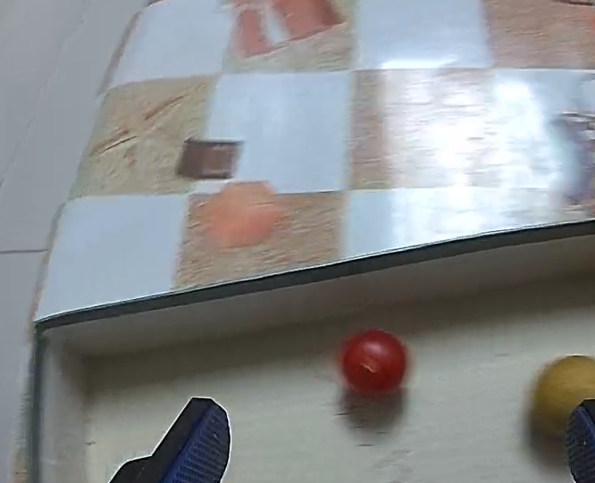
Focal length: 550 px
measured depth of the spot at pixel column 105, row 162: 0.242 metres
distance camera to the spot at pixel column 480, row 241: 0.155 metres
the spot at pixel column 8, row 447 rearward offset from the spot at pixel column 273, row 396: 0.636 metres
camera range to the spot at pixel column 262, row 217: 0.216 metres
z offset the spot at pixel column 269, row 148 from the spot at pixel column 202, row 454: 0.128 metres
